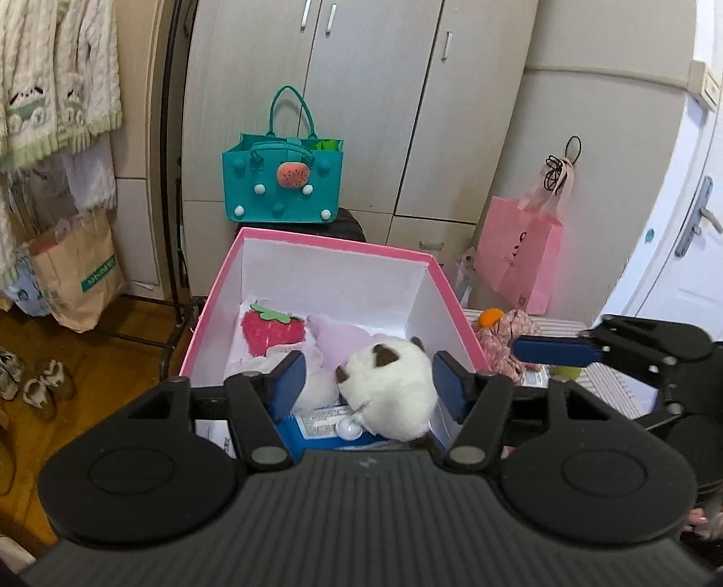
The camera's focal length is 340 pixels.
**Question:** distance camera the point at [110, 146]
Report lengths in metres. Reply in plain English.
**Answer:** The range from the camera to the point at [110, 146] is 0.854 metres.

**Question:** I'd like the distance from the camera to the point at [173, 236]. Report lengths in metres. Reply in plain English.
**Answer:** In camera coordinates, the point at [173, 236] has a depth of 1.060 metres.

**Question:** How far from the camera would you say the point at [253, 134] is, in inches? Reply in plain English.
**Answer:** Looking through the camera, the point at [253, 134] is about 34.8 inches away.

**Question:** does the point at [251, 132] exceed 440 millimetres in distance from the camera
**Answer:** yes

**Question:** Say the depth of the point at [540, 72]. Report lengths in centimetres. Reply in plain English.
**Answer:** From the lens, the point at [540, 72] is about 87.8 centimetres away.

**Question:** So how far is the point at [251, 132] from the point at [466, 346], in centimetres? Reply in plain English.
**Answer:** The straight-line distance between the point at [251, 132] and the point at [466, 346] is 88.4 centimetres.

